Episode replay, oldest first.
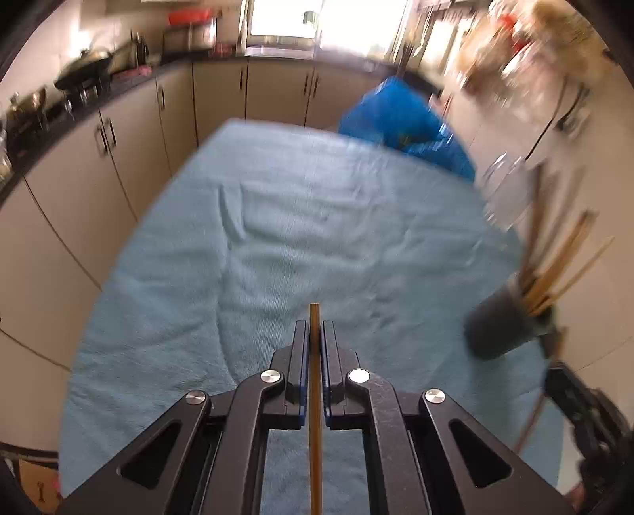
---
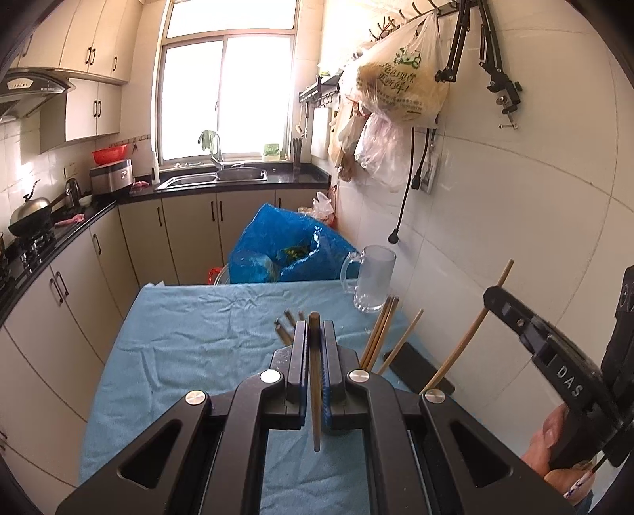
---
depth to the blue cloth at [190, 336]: 18 in
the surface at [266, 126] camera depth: 69 in
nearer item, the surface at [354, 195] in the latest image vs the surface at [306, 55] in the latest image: the surface at [354, 195] in the latest image
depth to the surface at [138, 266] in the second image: 57 in
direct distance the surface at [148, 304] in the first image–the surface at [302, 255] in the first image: 7 in
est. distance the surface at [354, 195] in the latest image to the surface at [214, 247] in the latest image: 38 in
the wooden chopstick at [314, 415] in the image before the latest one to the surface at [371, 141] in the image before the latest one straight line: 29 in
